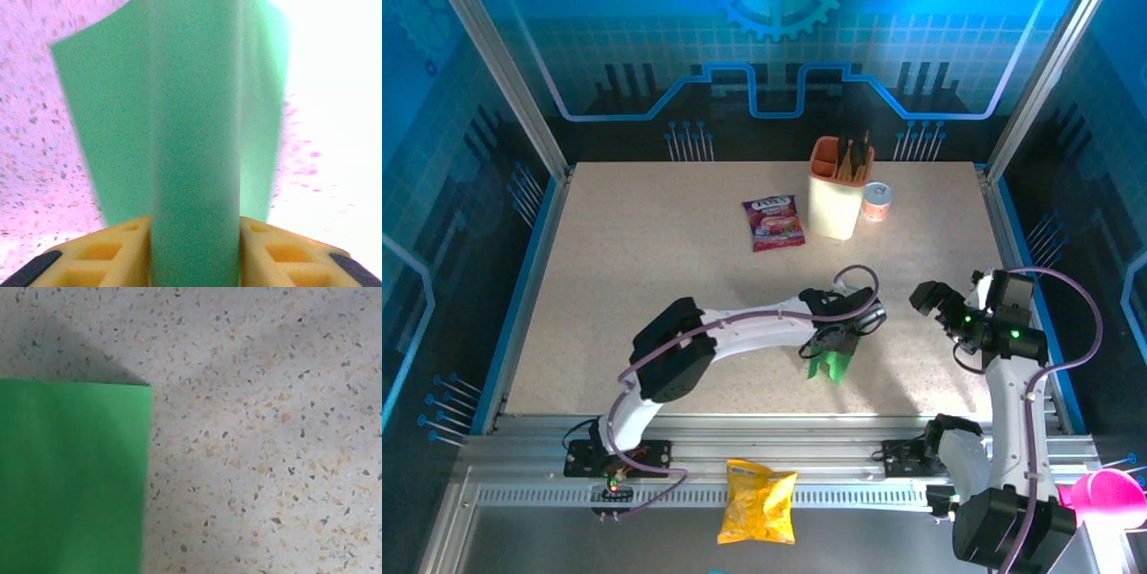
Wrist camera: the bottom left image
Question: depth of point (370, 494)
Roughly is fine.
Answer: 23 cm

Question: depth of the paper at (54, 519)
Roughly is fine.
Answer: 25 cm

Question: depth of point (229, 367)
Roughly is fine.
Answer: 25 cm

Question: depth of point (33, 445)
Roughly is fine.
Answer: 24 cm

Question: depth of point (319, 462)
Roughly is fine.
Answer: 24 cm

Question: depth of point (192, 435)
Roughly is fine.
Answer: 26 cm

